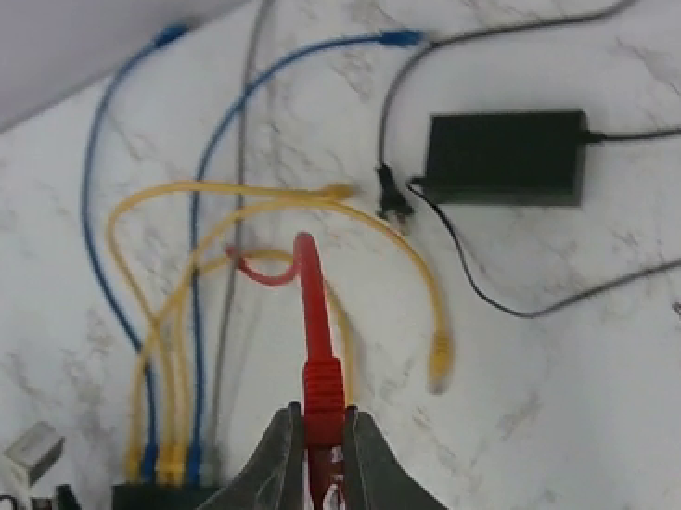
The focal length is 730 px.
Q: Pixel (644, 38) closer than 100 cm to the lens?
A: Yes.
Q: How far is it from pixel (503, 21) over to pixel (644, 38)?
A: Around 10.1 cm.
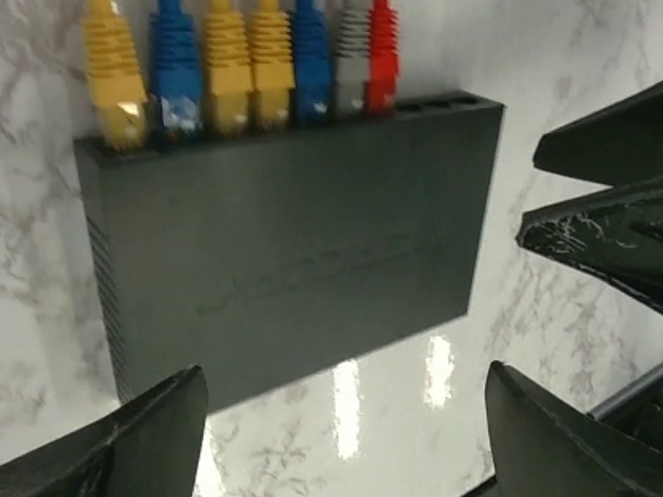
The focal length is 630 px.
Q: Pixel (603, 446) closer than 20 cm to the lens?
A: Yes.
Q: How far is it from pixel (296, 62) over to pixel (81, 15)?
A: Around 6.3 cm.
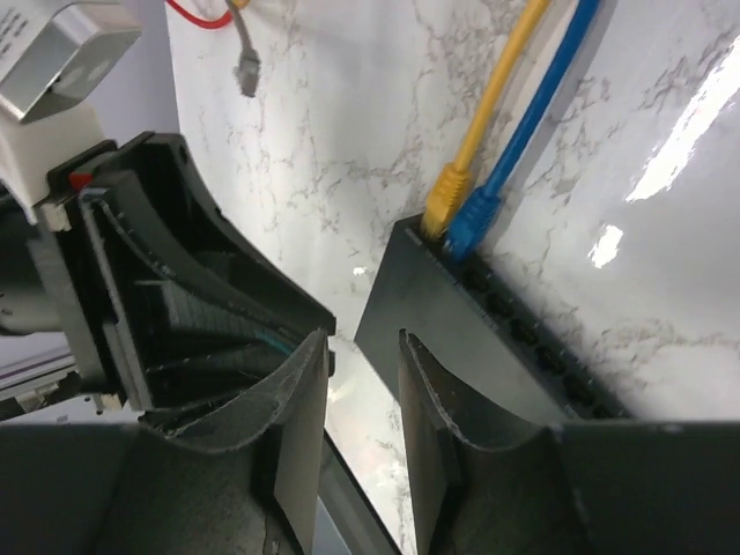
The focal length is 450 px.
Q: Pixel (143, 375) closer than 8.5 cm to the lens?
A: No.
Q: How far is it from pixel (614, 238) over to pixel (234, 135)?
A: Around 35.6 cm.
